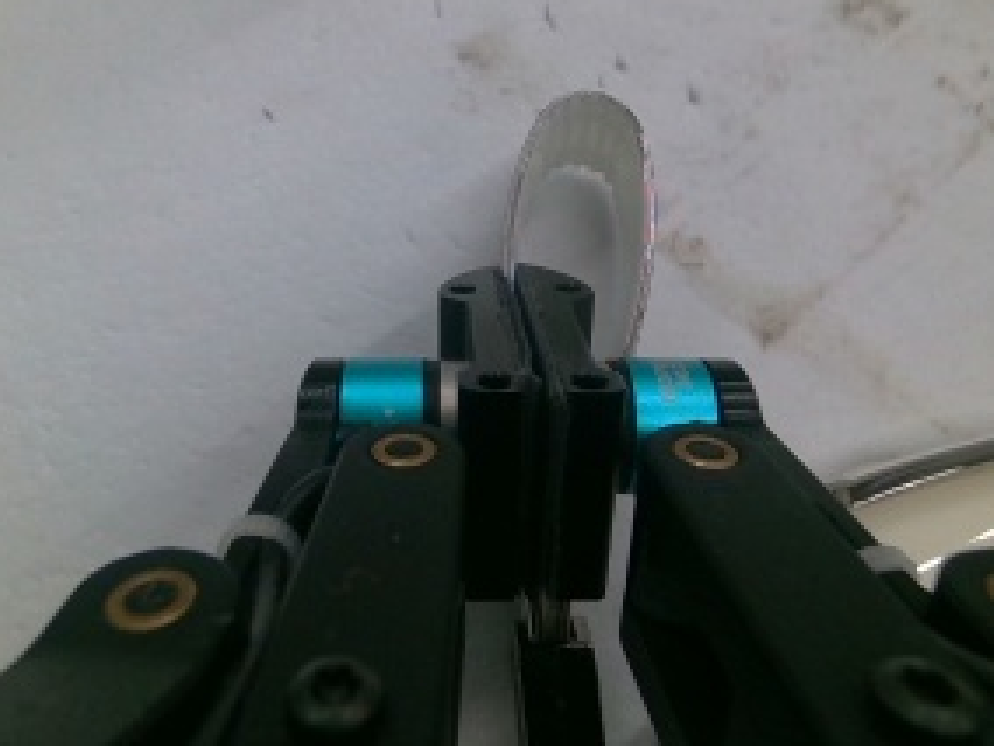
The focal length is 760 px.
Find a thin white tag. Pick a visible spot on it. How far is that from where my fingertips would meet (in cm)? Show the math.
Where the fingertips would meet: pixel (506, 375), depth ≈ 11.4 cm
Thin white tag: pixel (593, 222), depth ≈ 11.5 cm
Ahead = object depth - fingertip depth = 11.5 - 11.4 = 0.1 cm
Right of the fingertips ≈ 1.3 cm
Down from the fingertips ≈ -2.3 cm
Total distance = √(ahead² + right² + down²) = √(0.1² + 1.3² + (-2.3)²) = 2.6 cm
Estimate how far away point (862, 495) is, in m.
0.109
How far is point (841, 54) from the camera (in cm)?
14.0
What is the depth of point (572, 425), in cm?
7.7
